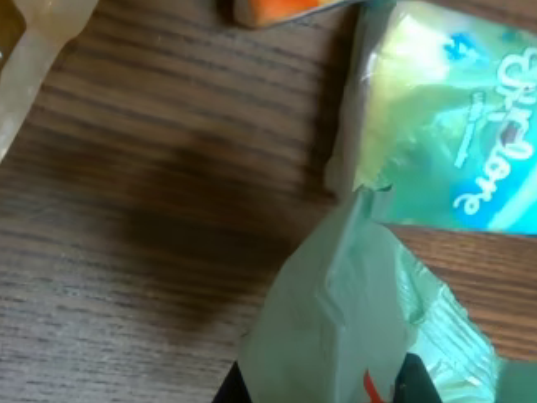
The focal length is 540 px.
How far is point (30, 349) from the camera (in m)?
0.15
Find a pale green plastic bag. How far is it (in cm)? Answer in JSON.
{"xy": [362, 308], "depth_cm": 8.1}
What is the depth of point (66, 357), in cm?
15.2
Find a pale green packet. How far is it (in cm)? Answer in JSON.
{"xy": [486, 108], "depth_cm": 12.3}
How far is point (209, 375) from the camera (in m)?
0.17
